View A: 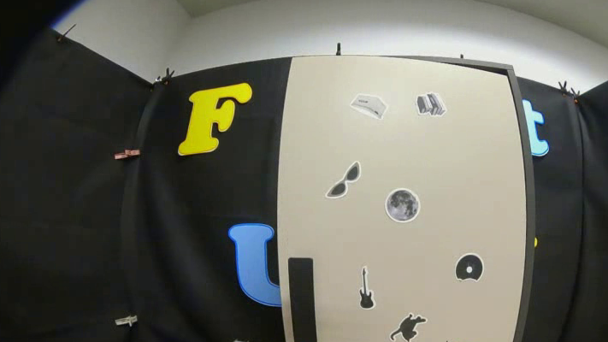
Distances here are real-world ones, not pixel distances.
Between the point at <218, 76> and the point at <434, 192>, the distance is 1.069 meters.
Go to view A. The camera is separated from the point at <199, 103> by 1.066 meters.
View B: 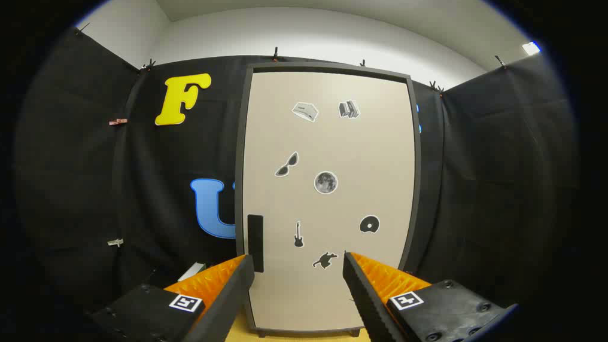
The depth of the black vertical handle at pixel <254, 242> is 0.357 meters.
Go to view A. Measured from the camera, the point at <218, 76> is 1.097 meters away.
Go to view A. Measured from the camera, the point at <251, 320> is 0.789 meters away.
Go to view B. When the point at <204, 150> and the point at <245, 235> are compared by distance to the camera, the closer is the point at <245, 235>.
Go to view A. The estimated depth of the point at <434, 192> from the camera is 0.318 meters.
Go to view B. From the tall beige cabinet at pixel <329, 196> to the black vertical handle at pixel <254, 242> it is 0.181 meters.
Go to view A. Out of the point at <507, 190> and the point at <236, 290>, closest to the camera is the point at <507, 190>.
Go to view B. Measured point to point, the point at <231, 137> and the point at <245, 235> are 0.594 meters apart.
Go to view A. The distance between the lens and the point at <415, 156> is 0.333 meters.
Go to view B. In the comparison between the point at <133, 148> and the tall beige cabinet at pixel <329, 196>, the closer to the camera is the tall beige cabinet at pixel <329, 196>.
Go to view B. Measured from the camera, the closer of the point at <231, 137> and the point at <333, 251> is the point at <333, 251>.
